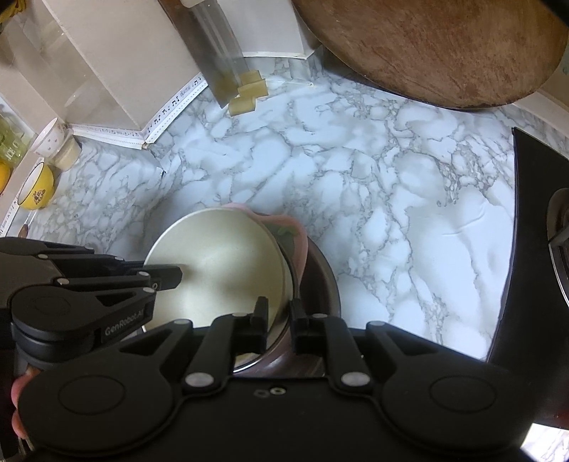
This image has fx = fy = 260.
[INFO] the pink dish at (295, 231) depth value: 20.8 cm
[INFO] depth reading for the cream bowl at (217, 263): 19.8 cm
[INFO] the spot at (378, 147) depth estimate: 31.2 cm
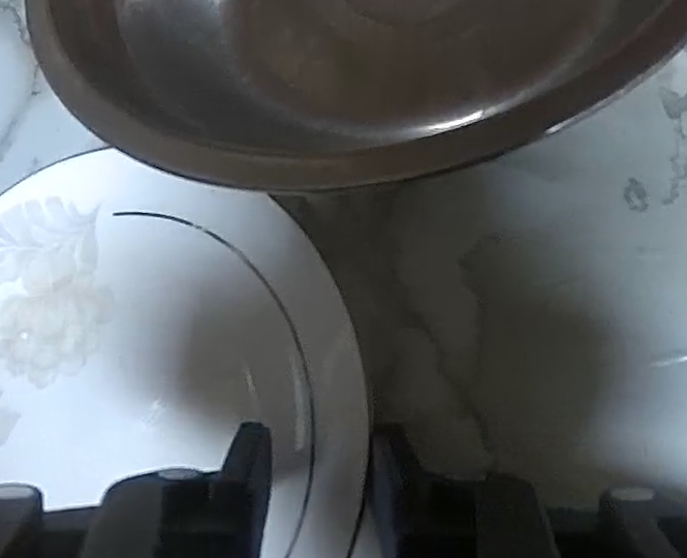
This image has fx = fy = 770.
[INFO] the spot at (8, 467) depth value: 20.1 cm
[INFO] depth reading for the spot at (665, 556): 7.4 cm
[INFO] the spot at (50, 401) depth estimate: 20.4 cm
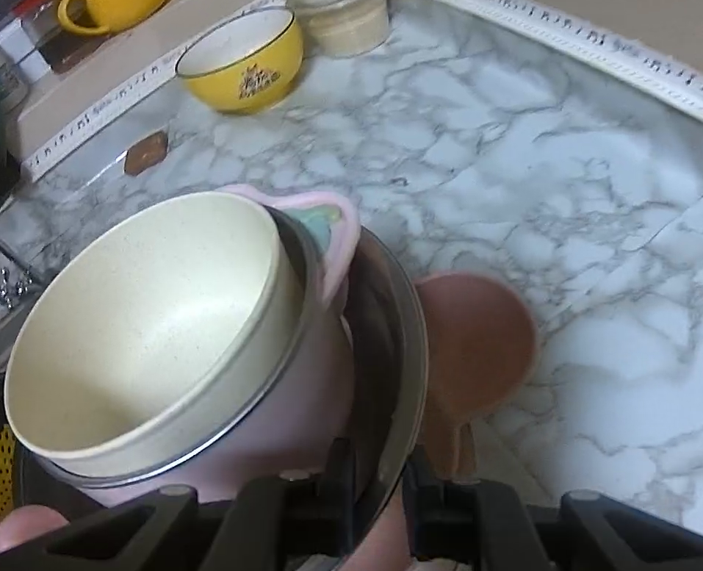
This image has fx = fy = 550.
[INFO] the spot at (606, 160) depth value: 35.1 cm
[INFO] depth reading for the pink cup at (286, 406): 13.3 cm
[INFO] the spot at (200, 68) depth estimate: 53.3 cm
